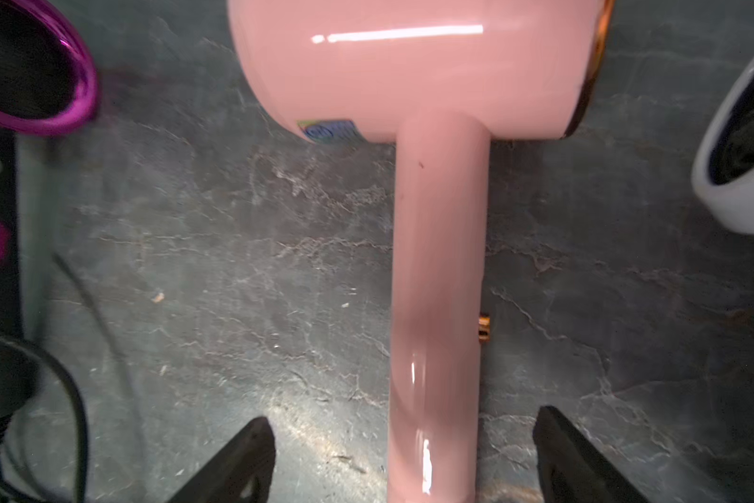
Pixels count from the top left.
Q: Relative to the gripper, how far over to the left or right is the pink hair dryer?
A: That's 0.9 centimeters to the right.
Q: how far away is the pink hair dryer from the camera in this shot
A: The camera is 8.8 centimeters from the pink hair dryer.
